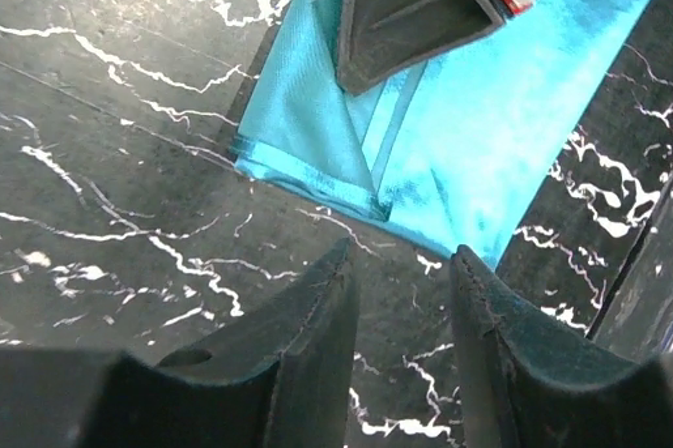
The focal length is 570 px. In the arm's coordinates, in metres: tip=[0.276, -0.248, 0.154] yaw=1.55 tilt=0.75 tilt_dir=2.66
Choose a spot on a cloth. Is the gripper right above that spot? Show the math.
Cloth: at (422, 156)
Going straight down, the gripper lands at: (307, 170)
Offset right in the image ≈ 0.063 m
Offset up in the image ≈ -0.001 m
Image right, in the arm's axes = (cos(yaw), sin(yaw)) = (cos(1.55), sin(1.55)) = (0.021, 1.000)
Image up, in the arm's axes = (-sin(yaw), cos(yaw)) = (-1.000, 0.021)
Move = offset right · image right + offset up · image up = 0.063 · (0.021, 1.000) + (-0.001) · (-1.000, 0.021) = (0.002, 0.063) m
Target = tip + move = (0.276, -0.248) + (0.002, 0.063) = (0.278, -0.185) m
Length of the move = √(0.002² + 0.063²) = 0.063 m
Lined up (within 0.02 m)? 0.063 ≥ 0.02, so no
